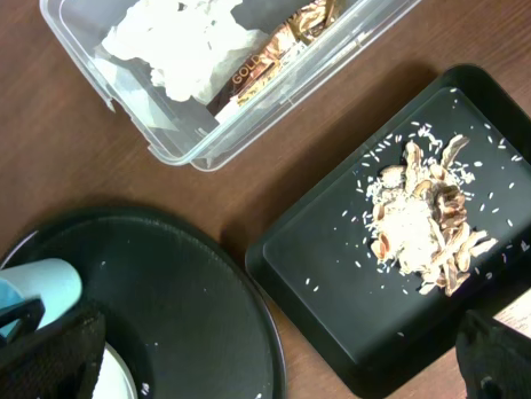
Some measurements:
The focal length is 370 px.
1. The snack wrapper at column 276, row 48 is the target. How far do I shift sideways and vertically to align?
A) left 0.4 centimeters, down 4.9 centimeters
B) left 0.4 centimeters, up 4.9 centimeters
B
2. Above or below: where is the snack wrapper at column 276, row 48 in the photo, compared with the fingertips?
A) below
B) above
B
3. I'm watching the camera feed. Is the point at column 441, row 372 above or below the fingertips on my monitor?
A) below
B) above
A
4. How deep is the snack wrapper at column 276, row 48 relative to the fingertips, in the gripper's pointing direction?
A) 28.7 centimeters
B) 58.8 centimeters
A
